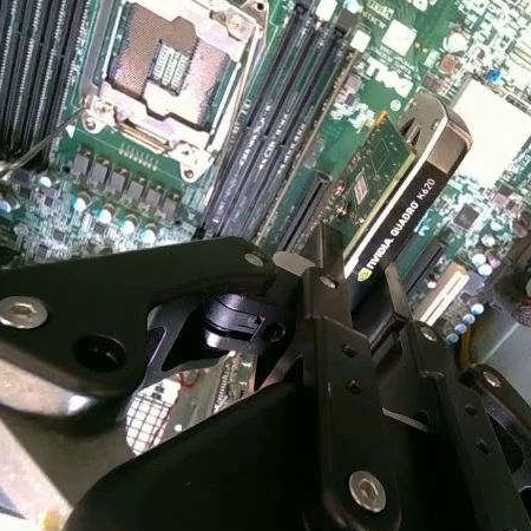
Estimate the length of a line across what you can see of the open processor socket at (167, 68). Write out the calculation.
Physical size ≈ 6.8 cm
Edge pixels: (106, 46), (242, 96)
Size in pixels = √((242 - 106)² + (96 - 46)²) = 145 px
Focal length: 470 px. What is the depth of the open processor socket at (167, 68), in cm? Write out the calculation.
Distance from the camera = focal length · physical size / size in pixels = 470 · 6.8 / 145 = 22.0 cm
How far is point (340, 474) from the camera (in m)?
0.063
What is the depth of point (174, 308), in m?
0.092
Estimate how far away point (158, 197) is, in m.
0.264
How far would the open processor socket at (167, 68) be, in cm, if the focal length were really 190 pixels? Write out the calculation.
Distance from the camera = focal length · physical size / size in pixels = 190 · 6.8 / 145 = 8.9 cm
